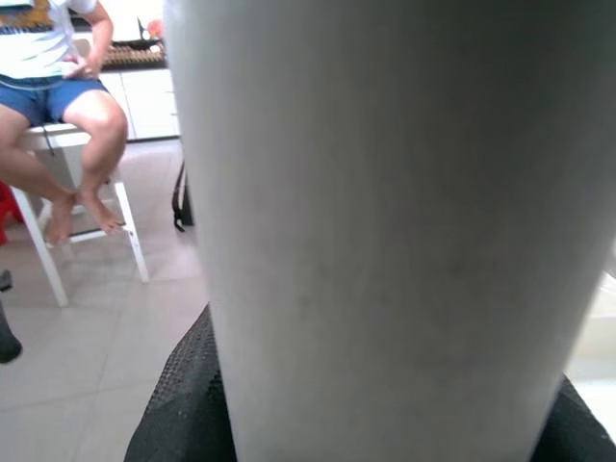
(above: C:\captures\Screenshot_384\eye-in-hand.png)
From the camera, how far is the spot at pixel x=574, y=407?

roughly 6.5cm

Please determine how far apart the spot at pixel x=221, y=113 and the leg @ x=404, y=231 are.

roughly 2.7cm

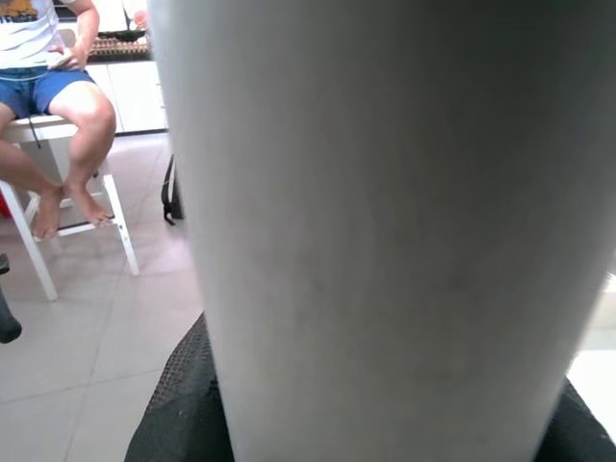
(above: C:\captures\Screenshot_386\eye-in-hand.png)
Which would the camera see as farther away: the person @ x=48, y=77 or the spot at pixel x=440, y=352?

the person @ x=48, y=77

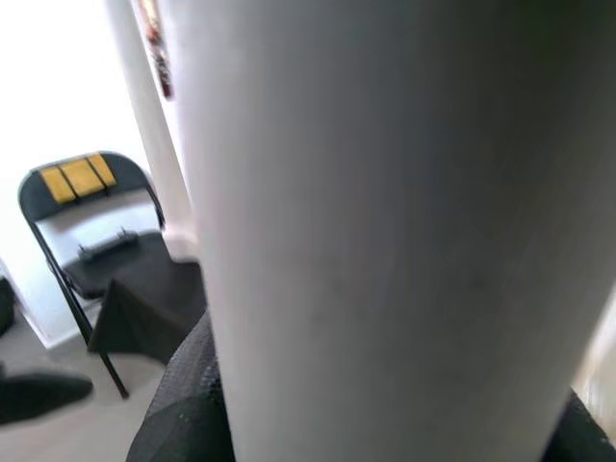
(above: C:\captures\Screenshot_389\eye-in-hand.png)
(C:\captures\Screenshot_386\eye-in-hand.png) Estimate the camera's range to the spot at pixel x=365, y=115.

roughly 4.3cm

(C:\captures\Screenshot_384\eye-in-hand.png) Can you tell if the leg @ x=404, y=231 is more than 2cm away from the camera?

yes

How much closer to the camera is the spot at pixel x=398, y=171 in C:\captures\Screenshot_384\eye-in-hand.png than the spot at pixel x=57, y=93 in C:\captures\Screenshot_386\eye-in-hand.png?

111.2cm

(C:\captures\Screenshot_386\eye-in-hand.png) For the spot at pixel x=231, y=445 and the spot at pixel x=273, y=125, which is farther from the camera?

the spot at pixel x=231, y=445

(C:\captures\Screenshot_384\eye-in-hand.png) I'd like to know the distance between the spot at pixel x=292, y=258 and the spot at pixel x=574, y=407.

roughly 5.5cm

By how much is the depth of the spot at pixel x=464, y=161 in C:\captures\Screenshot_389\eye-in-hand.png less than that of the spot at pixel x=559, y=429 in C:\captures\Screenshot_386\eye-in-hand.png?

2.0cm

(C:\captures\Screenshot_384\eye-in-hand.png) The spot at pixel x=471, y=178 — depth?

roughly 4.5cm

